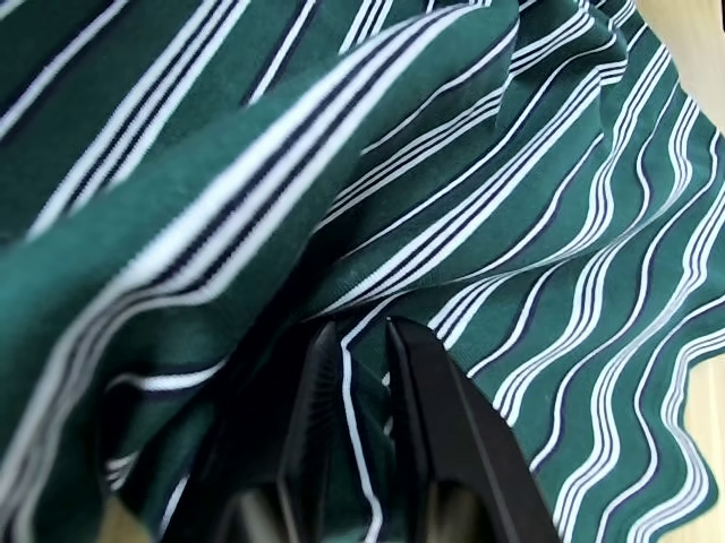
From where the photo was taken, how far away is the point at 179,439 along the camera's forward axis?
0.073 m

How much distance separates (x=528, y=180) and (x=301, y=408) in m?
0.105

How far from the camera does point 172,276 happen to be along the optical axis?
0.065m

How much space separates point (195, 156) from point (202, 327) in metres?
0.033

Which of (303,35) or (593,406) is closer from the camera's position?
(303,35)

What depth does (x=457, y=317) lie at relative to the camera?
0.361ft

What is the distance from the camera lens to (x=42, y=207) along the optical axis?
0.236ft

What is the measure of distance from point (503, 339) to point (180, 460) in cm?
9.9

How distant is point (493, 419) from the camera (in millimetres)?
62

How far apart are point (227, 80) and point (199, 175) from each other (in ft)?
0.106

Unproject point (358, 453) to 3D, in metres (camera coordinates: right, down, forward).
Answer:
(-0.001, 0.039, 0.084)

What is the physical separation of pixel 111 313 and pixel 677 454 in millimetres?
201

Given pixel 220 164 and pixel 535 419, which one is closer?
pixel 220 164

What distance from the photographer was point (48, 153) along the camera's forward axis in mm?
72

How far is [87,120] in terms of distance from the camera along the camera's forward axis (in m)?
0.074

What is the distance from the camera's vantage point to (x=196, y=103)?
0.262 feet

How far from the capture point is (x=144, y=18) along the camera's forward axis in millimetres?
76

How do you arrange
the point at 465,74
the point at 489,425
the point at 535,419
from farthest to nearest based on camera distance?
the point at 535,419, the point at 465,74, the point at 489,425

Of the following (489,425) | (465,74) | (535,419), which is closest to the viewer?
(489,425)

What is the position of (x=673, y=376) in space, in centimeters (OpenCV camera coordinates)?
(13.5, 3.6, 14.9)

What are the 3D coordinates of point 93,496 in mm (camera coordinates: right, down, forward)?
(-58, 43, 72)

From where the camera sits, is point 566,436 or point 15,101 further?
point 566,436

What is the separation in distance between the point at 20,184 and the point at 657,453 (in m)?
0.219
